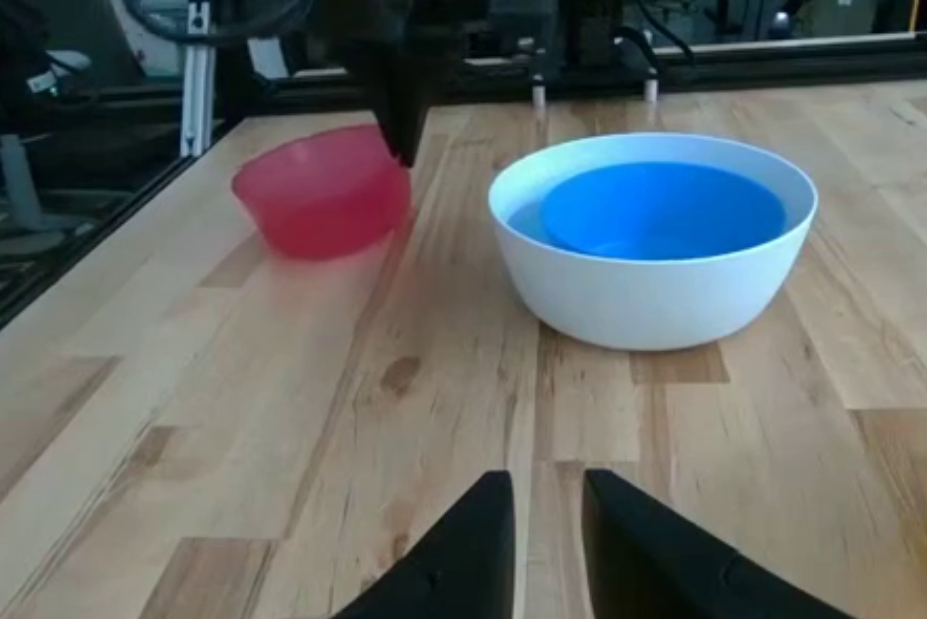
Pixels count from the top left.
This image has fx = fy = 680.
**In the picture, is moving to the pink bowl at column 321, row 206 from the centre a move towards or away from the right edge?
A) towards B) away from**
B) away from

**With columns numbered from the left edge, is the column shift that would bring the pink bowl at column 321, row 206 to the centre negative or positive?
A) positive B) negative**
A) positive

